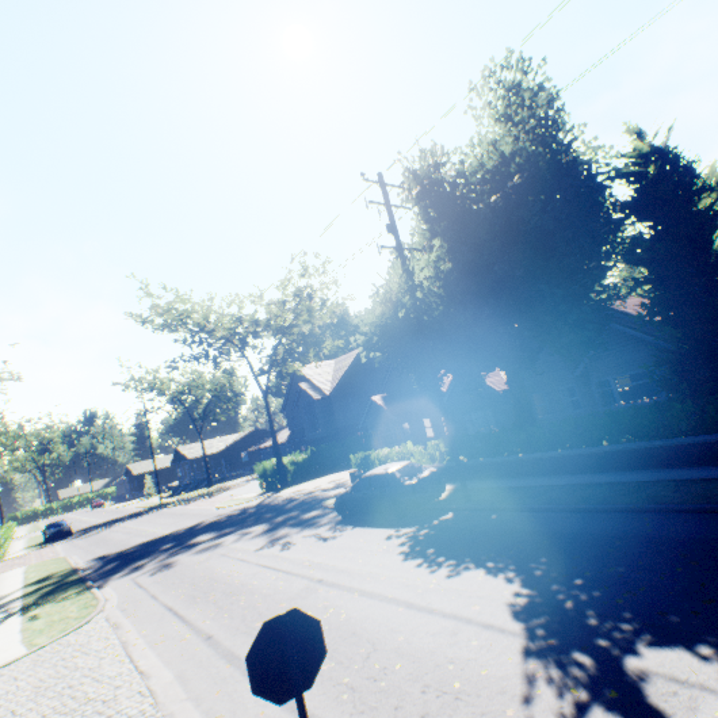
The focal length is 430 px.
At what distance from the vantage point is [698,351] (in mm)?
12959

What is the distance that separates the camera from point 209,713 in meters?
6.55

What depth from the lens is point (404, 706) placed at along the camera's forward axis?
17.8 feet

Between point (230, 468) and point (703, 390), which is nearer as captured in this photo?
point (703, 390)

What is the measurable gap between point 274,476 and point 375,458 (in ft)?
46.3

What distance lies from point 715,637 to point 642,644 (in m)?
0.81

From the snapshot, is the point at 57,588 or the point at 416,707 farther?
the point at 57,588

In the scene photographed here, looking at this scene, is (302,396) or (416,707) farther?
(302,396)

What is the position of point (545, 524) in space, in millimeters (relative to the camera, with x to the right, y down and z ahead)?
(4581, 4052, 10391)

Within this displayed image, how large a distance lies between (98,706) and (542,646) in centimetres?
730

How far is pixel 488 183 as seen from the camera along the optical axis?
14.4 metres

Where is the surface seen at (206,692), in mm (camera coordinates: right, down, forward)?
(-2377, 5264, 7142)

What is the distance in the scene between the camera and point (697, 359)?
43.2ft

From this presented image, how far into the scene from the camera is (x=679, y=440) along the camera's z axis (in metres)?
11.6

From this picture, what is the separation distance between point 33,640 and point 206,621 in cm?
577

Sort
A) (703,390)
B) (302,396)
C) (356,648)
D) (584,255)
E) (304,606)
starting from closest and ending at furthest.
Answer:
(356,648)
(304,606)
(703,390)
(584,255)
(302,396)

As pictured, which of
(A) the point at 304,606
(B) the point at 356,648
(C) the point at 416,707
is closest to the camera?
(C) the point at 416,707

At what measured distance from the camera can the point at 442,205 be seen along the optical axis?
53.0 ft

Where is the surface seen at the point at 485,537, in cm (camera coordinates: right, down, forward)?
(319, 443, 1070)

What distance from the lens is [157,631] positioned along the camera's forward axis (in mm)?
10499

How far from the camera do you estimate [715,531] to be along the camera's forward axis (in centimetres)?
756

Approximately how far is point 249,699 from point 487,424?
23285 mm

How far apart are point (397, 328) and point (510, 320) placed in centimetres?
564
